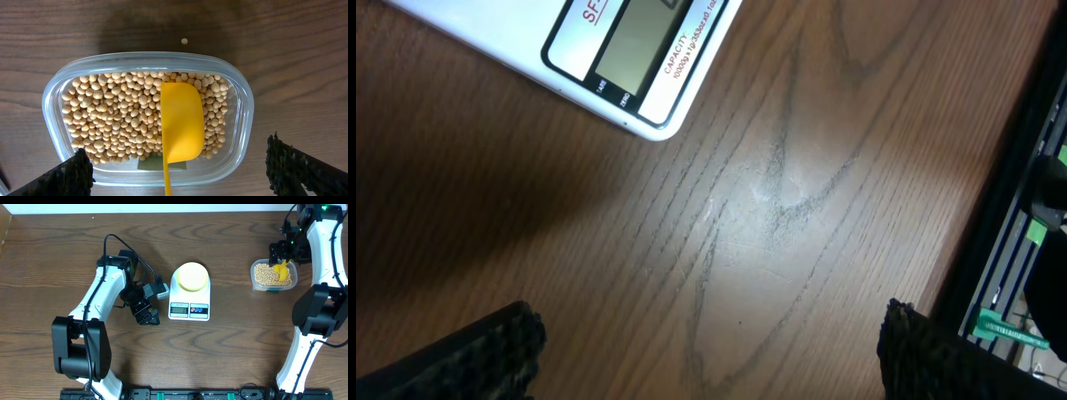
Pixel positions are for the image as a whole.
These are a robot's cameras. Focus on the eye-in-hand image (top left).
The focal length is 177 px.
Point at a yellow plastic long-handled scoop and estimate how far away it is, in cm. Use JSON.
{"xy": [182, 122], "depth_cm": 13.3}
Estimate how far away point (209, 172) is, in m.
0.164
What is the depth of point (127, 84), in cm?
14.3
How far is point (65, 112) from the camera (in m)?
0.140
